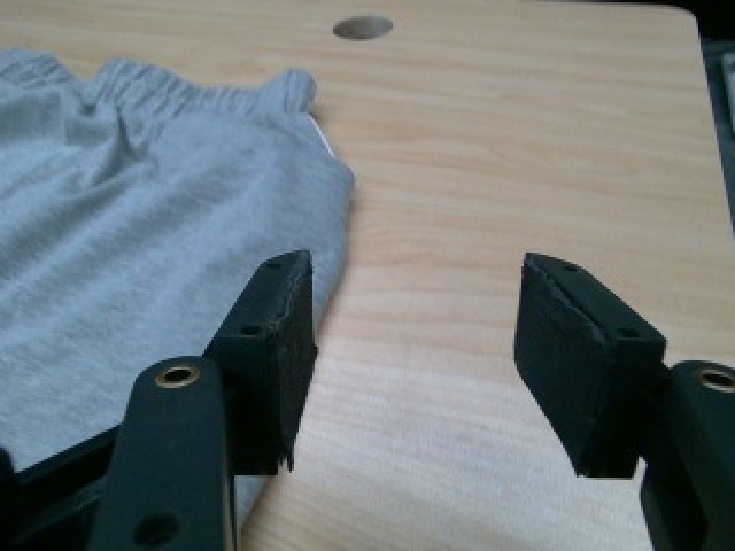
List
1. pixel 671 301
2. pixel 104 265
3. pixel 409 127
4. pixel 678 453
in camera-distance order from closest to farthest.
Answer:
pixel 678 453, pixel 671 301, pixel 104 265, pixel 409 127

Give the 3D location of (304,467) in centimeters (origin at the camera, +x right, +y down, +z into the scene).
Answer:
(-2.1, 6.5, 16.8)

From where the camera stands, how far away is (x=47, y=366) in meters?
0.201

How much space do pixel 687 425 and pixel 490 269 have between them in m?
0.161

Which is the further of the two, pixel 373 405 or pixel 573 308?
pixel 373 405

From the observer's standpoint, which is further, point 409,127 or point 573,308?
point 409,127

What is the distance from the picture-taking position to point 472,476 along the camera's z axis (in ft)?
0.531

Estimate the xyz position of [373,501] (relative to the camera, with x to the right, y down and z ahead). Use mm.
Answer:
(2, 72, 159)

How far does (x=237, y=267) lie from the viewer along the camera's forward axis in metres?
0.204

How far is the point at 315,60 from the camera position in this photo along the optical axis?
0.372m

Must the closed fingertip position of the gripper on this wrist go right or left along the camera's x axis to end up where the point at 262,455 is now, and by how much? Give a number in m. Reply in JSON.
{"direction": "left", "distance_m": 0.027}

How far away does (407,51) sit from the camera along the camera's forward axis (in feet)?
1.227

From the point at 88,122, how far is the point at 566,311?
0.293 m

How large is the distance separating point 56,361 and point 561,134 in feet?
0.915

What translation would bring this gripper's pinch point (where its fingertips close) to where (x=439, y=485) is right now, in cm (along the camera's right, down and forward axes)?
(1.3, 6.0, 4.9)

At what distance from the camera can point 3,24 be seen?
1.528 feet

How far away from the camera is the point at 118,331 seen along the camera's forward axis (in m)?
0.209

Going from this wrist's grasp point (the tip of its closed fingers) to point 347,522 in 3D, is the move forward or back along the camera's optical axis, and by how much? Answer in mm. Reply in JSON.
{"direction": "forward", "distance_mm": 43}

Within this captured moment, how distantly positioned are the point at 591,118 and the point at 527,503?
0.235 m

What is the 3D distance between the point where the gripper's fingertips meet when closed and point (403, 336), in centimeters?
9.0

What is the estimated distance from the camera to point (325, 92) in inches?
13.38

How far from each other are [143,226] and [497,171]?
182 mm

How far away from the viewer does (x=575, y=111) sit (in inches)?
11.88

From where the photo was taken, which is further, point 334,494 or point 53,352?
point 53,352

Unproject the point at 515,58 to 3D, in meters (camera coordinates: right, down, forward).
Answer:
(0.106, -0.156, 0.354)

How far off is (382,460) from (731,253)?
0.587 ft

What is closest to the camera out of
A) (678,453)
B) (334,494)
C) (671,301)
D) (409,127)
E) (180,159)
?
(678,453)
